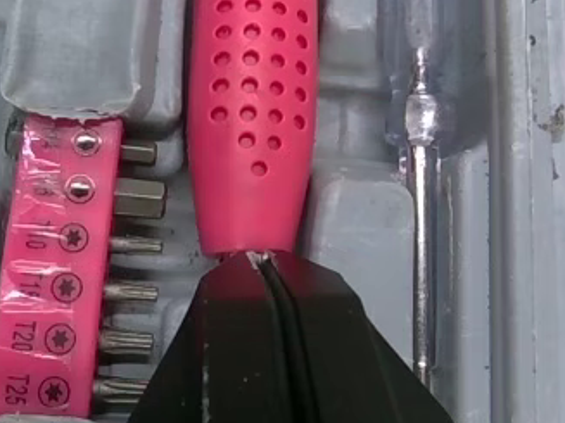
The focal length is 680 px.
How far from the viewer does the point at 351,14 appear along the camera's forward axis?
0.369ft

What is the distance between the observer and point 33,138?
97 mm

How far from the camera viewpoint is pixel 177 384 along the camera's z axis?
0.07 meters

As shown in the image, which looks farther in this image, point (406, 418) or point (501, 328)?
point (501, 328)

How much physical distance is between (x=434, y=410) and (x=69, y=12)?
2.83 inches

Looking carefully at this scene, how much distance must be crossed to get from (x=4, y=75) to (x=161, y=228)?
0.109 ft

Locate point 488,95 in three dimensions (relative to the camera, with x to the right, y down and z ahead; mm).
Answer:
(30, -17, 103)

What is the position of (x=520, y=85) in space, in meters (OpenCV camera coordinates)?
(0.034, -0.018, 0.102)

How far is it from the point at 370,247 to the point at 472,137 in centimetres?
2.3

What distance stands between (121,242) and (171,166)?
1.5 centimetres

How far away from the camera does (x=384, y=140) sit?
115mm

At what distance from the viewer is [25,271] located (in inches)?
3.69

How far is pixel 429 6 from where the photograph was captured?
0.11 meters

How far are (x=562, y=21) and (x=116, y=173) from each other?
0.07 meters

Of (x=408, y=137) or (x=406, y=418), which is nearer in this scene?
(x=406, y=418)

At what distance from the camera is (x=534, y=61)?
4.08 inches

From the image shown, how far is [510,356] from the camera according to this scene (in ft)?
0.32

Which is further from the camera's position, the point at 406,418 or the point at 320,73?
the point at 320,73

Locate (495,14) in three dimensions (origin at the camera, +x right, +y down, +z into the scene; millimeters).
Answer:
(31, -29, 104)

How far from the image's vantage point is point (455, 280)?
0.331 feet

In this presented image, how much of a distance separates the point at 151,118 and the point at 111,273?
2.5 cm
